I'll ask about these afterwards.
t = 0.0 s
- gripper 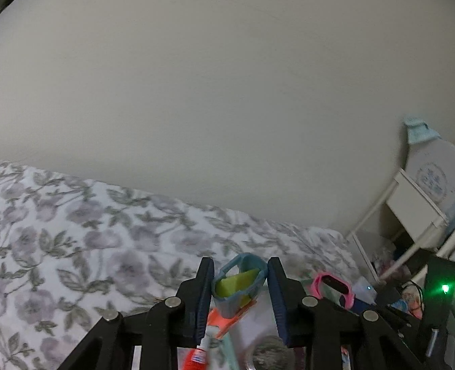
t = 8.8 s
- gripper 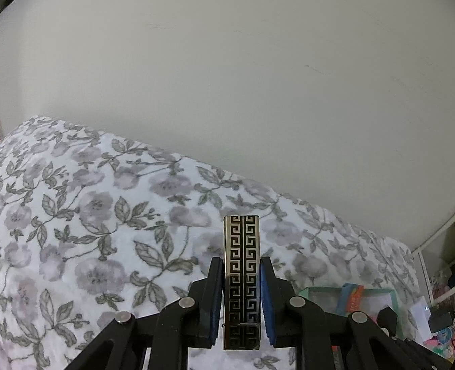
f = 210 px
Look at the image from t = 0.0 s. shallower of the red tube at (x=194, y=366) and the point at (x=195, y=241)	the red tube at (x=194, y=366)
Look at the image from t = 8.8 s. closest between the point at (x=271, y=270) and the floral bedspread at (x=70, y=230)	the point at (x=271, y=270)
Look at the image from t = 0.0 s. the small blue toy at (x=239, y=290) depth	96 millimetres
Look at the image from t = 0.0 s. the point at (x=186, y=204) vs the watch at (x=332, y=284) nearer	the watch at (x=332, y=284)
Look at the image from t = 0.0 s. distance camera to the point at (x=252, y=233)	427 millimetres
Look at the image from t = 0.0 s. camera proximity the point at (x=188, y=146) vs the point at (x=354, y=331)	the point at (x=354, y=331)
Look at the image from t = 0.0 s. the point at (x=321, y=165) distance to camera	457 millimetres
